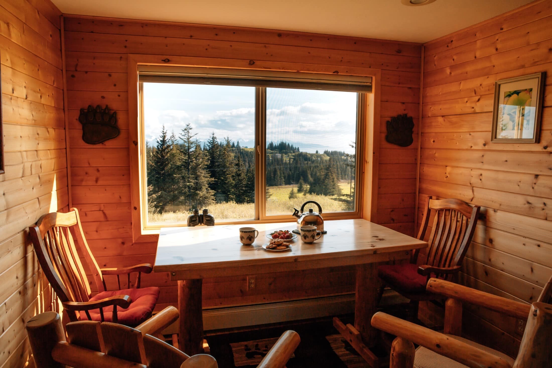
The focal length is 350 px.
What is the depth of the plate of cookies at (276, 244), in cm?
218.9
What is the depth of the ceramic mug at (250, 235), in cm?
225.4
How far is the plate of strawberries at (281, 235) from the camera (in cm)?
239.3
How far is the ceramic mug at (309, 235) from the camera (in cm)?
229.5
